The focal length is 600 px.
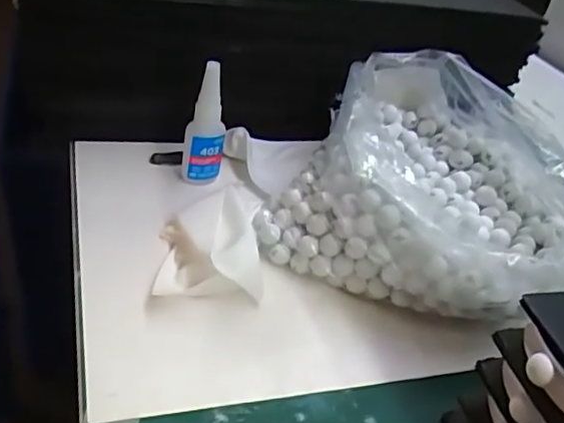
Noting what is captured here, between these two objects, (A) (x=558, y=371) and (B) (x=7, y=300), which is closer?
(A) (x=558, y=371)

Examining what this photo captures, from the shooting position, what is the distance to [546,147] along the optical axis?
1.477 feet

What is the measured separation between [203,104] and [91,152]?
0.123m

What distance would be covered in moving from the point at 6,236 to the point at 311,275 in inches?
28.38

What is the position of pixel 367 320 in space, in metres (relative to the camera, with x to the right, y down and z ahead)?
(0.064, 0.082, 0.456)

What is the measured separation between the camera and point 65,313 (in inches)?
42.23

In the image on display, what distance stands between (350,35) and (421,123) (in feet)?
0.358

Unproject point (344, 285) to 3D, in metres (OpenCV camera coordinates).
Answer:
(0.046, 0.055, 0.450)

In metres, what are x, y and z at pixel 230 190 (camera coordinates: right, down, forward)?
(-0.041, -0.016, 0.471)

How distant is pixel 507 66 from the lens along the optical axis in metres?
0.643

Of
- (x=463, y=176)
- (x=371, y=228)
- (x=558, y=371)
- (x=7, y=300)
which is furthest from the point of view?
(x=7, y=300)

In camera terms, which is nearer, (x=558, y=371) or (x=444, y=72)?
(x=558, y=371)

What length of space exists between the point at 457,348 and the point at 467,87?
24.4 centimetres

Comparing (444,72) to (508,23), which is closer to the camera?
(444,72)

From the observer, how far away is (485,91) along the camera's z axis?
0.514 meters

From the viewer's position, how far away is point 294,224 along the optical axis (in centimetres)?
46.2

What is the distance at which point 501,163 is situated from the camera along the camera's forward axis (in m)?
0.539

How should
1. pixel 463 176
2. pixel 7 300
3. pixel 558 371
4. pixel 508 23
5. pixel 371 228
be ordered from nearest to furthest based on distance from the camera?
1. pixel 558 371
2. pixel 371 228
3. pixel 463 176
4. pixel 508 23
5. pixel 7 300

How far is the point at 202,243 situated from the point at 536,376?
23.4 cm

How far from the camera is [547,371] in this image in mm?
294

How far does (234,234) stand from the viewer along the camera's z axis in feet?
1.413

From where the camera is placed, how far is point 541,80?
33.78 inches
